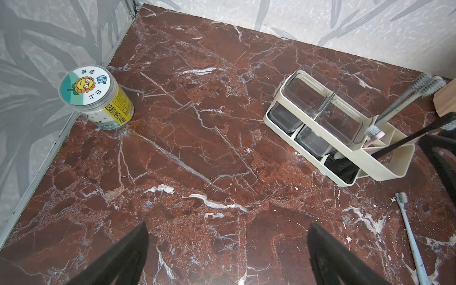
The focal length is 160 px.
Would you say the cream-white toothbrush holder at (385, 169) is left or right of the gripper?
right

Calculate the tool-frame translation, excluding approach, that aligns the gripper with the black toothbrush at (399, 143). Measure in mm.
right by 275, down by 28

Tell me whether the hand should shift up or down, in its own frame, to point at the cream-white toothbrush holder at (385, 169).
down

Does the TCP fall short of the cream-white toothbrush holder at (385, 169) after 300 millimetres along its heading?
No

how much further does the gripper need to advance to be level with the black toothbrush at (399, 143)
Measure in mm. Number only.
162

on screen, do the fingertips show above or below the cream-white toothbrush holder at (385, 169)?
Below

